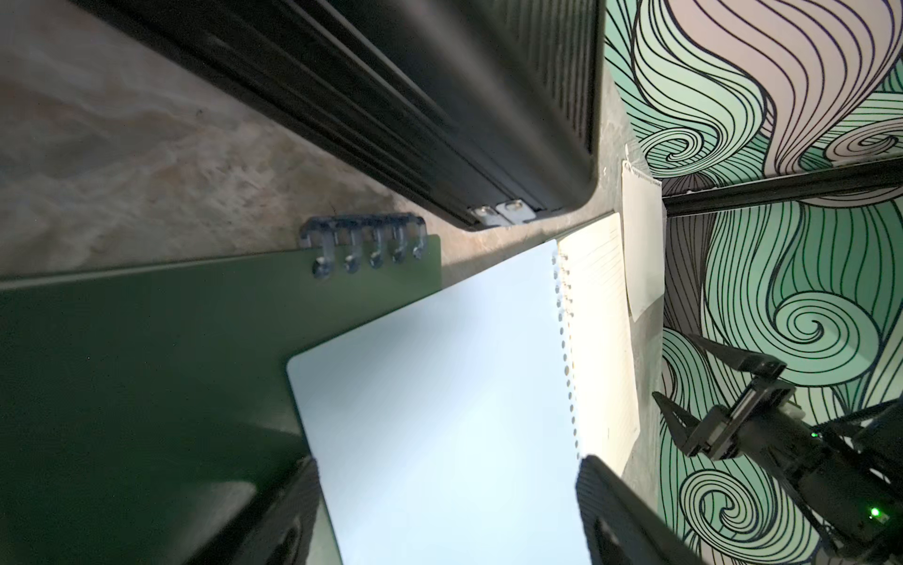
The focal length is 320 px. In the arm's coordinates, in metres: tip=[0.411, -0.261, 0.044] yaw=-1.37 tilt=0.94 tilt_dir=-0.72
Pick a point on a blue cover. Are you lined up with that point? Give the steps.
Blue cover: pixel (439, 391)
Going straight down, the gripper lands at: (388, 438)
Offset right in the image ≈ 0.026 m
Offset up in the image ≈ 0.011 m
Image right, in the arm's axes = (cos(yaw), sin(yaw)) = (cos(-1.37), sin(-1.37)) = (0.199, -0.980)
Image up, in the arm's axes = (-sin(yaw), cos(yaw)) = (0.980, 0.199)
Move = offset right × image right + offset up × image up = 0.026 × (0.199, -0.980) + 0.011 × (0.980, 0.199) = (0.016, -0.023) m
Goal = tip + move = (0.411, -0.261) + (0.016, -0.023) = (0.427, -0.284) m
Distance to move = √(0.016² + (-0.023)²) = 0.028 m
Lined up (within 0.02 m)? 0.028 ≥ 0.02, so no
